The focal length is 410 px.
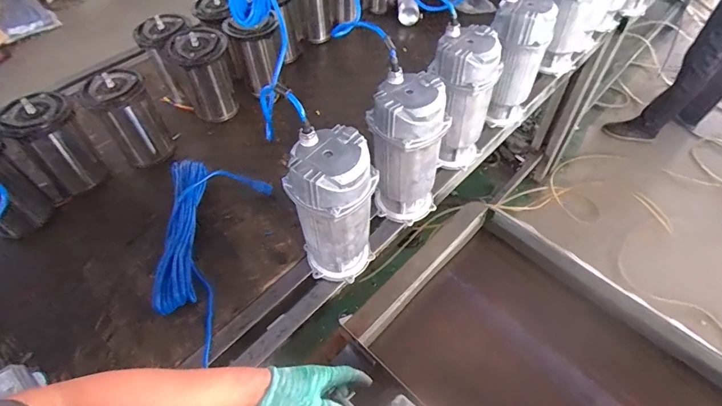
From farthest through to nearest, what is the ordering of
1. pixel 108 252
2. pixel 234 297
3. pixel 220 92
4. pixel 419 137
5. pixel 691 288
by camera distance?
pixel 691 288 → pixel 220 92 → pixel 108 252 → pixel 234 297 → pixel 419 137

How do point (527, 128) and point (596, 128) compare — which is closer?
point (527, 128)

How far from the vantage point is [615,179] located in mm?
2184

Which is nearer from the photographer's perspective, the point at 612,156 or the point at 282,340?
the point at 282,340

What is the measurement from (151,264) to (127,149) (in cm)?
40.5

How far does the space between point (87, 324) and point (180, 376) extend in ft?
1.37

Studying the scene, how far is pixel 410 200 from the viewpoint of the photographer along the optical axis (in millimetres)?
846

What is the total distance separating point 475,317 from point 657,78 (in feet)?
7.31

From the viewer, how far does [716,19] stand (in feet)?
5.98

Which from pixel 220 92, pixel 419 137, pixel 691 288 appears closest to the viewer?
pixel 419 137

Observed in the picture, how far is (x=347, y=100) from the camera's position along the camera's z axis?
1.32 metres

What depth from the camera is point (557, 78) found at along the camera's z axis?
122.3 cm

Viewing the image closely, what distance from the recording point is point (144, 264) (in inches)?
32.76

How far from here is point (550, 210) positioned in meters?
2.11

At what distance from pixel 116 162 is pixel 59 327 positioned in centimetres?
48.4

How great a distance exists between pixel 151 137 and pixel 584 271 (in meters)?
1.05

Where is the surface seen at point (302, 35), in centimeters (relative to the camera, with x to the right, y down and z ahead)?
(-19.2, -54.9, 134.4)

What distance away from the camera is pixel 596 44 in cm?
133.0

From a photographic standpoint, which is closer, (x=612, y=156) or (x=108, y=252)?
(x=108, y=252)

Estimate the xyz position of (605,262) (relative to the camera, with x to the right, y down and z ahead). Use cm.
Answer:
(92.0, 22.4, 154.2)

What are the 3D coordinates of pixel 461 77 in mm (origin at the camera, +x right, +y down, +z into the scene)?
(196, -244, 796)

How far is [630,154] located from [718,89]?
57.8 cm

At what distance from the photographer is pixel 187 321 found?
753 millimetres
